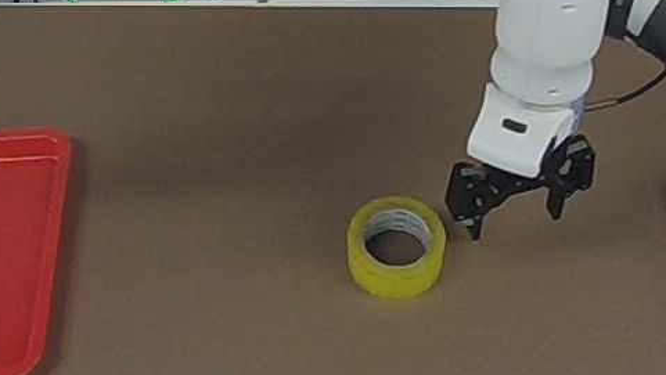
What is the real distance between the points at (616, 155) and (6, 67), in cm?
82.9
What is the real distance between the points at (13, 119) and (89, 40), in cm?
16.3
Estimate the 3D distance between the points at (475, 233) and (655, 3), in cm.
30.2
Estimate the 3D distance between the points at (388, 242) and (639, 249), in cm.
29.9
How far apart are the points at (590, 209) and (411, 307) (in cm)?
26.2
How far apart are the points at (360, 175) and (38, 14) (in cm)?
54.0
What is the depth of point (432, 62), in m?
1.184
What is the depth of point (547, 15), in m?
0.653
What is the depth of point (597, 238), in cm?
101.9
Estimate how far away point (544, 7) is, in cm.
64.9
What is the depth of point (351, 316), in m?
0.954
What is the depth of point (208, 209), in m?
1.036
